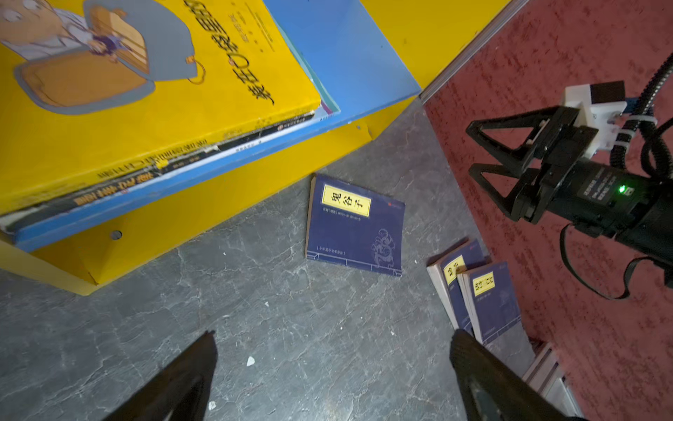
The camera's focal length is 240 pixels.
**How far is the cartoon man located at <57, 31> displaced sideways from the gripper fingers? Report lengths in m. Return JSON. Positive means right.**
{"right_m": -0.149}

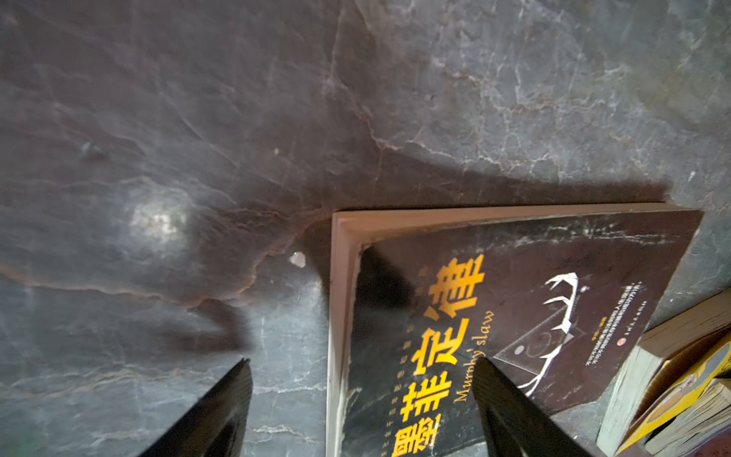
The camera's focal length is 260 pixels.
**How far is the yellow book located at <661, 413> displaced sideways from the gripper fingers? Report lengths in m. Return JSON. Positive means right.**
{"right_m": 0.298}

